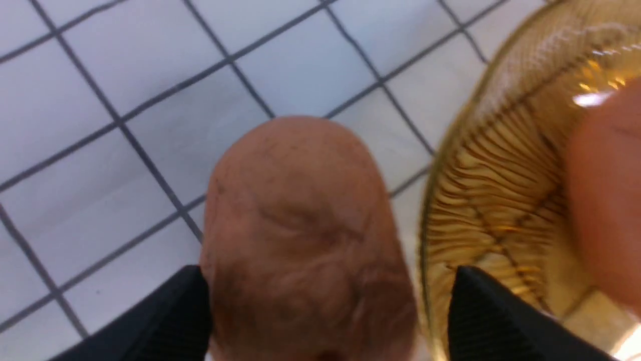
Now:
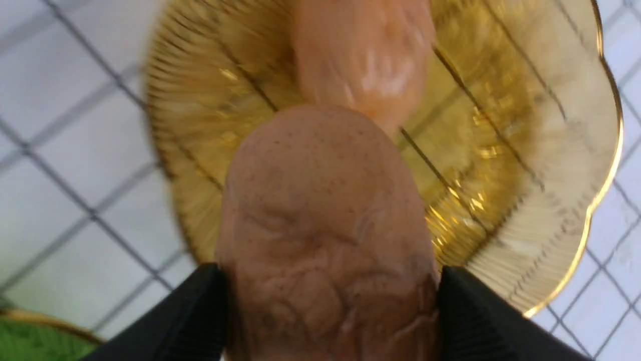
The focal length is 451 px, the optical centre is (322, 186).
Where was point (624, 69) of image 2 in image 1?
out of view
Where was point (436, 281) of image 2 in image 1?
on the gripper
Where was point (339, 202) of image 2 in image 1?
moved
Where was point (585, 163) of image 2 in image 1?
out of view
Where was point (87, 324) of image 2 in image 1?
out of view
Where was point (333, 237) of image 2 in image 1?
moved
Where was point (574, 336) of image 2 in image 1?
out of view
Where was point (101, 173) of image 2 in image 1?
hidden
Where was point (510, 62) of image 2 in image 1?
out of view
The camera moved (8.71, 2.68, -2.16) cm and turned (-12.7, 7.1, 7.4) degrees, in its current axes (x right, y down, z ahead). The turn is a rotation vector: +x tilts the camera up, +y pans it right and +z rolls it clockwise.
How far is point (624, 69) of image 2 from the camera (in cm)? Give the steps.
Same point in image 1: out of view, so can't triangulate
Estimated depth ≈ 30.2 cm
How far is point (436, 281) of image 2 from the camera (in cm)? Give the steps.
Same point in image 1: it moves with the camera, so can't triangulate
Estimated depth ≈ 11.1 cm
